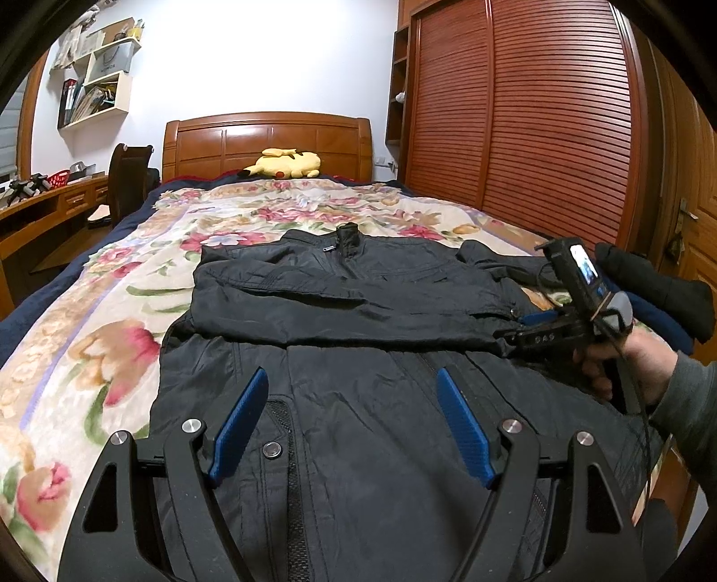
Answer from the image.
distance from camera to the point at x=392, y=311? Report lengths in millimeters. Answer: 318
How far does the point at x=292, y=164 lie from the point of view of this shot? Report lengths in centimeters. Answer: 142.6
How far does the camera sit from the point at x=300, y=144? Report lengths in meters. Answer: 1.561
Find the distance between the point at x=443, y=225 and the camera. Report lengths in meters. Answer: 0.775
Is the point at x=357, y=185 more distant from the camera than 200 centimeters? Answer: No.
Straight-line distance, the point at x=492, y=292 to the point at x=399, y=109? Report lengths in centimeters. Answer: 183.2
